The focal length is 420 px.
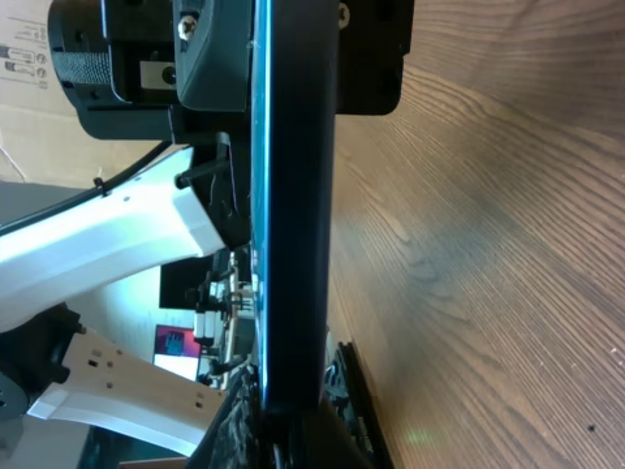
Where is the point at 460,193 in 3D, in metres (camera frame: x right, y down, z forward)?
(0.131, -0.037, 0.382)

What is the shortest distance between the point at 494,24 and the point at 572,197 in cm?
17.7

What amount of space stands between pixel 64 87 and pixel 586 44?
300 millimetres

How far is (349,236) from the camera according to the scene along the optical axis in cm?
65.8

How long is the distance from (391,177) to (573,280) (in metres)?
0.29

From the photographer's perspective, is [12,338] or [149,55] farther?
[12,338]

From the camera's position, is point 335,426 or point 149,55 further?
point 149,55

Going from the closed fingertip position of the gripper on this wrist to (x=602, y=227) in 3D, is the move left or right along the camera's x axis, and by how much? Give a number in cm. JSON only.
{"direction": "right", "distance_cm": 16.8}

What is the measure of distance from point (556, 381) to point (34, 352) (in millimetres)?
357

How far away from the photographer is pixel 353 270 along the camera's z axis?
24.91 inches

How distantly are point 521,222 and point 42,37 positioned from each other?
3.023 feet

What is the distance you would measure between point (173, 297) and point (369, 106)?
3791mm

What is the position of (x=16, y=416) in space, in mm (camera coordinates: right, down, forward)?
(-216, 133, 295)

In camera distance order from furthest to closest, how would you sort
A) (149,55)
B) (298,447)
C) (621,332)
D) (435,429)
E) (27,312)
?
1. (435,429)
2. (27,312)
3. (621,332)
4. (149,55)
5. (298,447)

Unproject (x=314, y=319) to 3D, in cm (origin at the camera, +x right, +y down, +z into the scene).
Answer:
(0.0, 1.2, 6.0)

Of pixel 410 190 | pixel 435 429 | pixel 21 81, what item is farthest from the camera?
pixel 21 81

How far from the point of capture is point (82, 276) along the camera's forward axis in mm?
265

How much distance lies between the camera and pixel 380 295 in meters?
0.53

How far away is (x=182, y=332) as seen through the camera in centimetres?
420.7

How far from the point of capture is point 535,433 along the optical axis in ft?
0.91

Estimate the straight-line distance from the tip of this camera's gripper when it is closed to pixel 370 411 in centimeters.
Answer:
46.5

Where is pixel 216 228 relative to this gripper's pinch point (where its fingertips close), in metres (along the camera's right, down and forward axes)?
(-0.052, -0.038, 0.155)

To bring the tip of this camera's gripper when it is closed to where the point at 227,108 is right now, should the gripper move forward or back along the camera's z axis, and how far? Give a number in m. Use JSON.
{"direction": "forward", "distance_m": 0.031}

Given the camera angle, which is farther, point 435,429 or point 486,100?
point 435,429

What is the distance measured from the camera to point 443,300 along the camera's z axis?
1.290 ft

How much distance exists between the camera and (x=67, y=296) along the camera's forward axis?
27.2 centimetres

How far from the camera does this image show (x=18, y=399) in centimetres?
28.8
